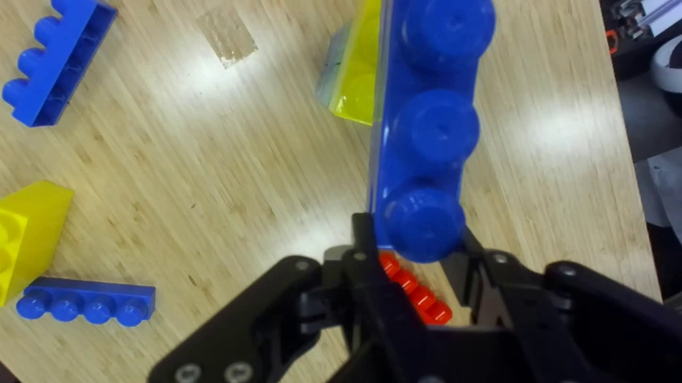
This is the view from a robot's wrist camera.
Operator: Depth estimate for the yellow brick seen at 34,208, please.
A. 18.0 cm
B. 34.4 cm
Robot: B. 34.4 cm
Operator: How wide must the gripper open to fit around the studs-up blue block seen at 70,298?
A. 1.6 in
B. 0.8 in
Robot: A. 1.6 in
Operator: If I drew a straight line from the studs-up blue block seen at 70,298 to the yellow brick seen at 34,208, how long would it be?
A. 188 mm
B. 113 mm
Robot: B. 113 mm
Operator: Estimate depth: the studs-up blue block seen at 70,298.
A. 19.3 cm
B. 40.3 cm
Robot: B. 40.3 cm
